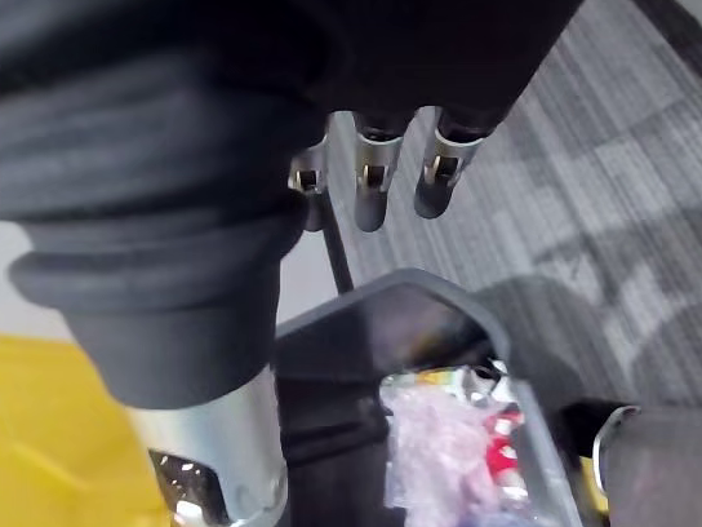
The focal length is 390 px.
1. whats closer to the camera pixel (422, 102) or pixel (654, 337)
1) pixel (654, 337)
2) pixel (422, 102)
2) pixel (422, 102)
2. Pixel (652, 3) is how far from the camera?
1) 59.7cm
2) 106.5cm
1) 59.7cm
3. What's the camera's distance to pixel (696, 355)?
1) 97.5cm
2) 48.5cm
2) 48.5cm
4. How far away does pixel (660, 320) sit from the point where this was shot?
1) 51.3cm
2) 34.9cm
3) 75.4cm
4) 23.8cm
1) 51.3cm
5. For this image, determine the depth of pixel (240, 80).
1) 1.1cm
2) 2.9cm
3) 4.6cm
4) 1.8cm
3) 4.6cm
